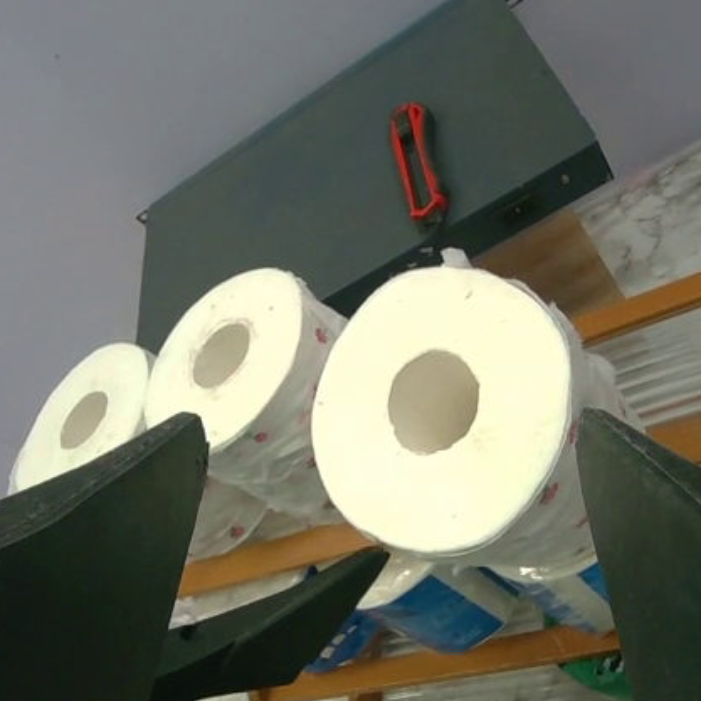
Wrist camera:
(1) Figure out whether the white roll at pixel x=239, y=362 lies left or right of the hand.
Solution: Left.
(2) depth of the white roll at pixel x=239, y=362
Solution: 351 mm.
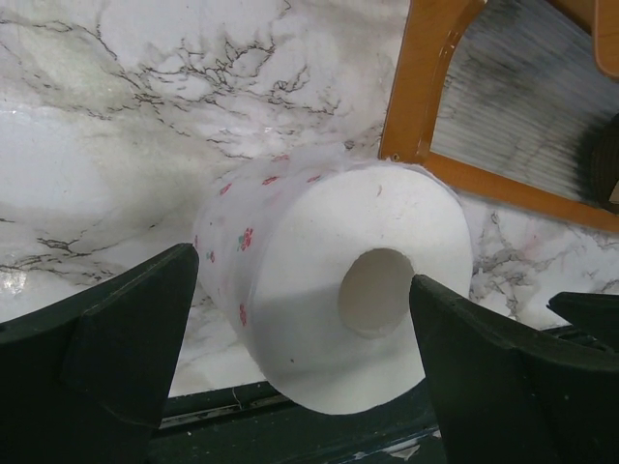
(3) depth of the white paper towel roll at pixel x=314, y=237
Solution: 138 mm.
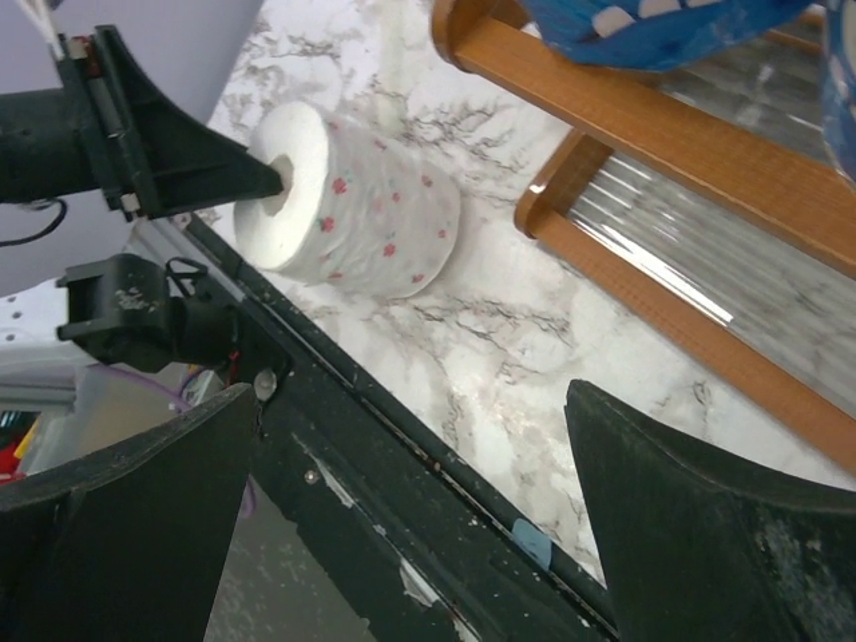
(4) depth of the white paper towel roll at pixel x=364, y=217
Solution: 312 mm.
